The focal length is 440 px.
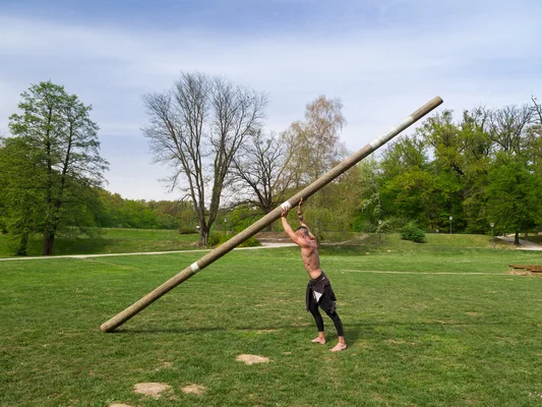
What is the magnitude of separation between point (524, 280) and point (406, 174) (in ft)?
163

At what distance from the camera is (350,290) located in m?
14.9

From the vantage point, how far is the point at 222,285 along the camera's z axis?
611 inches

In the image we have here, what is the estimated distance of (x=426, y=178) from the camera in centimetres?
6624

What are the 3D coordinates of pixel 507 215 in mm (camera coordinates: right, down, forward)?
(27847, 1376, 51590)

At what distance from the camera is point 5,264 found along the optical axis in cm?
2232

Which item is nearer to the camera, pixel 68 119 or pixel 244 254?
pixel 244 254

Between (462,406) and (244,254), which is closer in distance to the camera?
(462,406)

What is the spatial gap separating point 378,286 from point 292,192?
24.2m

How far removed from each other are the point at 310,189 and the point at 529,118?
74058 mm

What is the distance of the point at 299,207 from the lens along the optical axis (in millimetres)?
7211

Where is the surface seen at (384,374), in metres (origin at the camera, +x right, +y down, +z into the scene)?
(1.60, 2.40, 6.13)

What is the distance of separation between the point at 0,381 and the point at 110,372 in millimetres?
1332

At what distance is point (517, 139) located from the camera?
2735 inches

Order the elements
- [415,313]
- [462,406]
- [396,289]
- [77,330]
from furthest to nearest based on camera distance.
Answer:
1. [396,289]
2. [415,313]
3. [77,330]
4. [462,406]

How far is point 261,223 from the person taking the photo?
7288 millimetres

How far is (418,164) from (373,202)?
10.1 meters

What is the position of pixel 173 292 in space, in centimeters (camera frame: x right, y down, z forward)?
(-304, 277, 1348)

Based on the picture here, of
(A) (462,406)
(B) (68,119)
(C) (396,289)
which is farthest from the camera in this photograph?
(B) (68,119)

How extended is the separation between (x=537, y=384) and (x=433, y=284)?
11.6 metres

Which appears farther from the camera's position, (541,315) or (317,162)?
(317,162)

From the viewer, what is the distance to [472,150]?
221 ft

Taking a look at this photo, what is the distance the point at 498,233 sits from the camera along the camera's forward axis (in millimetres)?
58283
